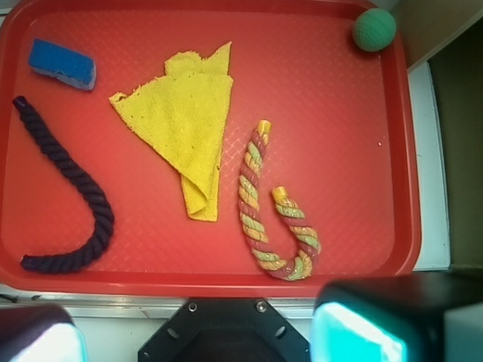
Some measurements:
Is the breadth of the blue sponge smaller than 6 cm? Yes.
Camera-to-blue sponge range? 28.1 cm.
